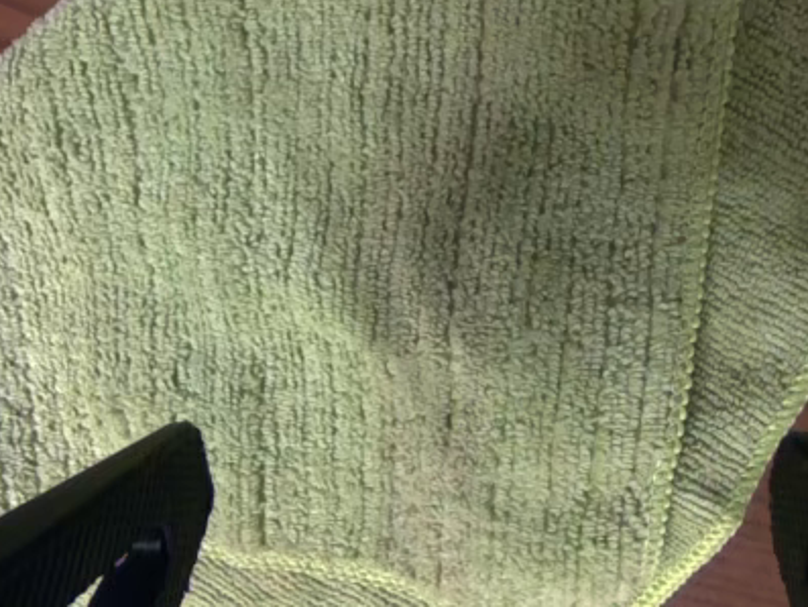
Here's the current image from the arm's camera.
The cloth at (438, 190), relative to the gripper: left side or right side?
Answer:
left
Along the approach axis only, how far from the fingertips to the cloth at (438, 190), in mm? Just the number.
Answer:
61
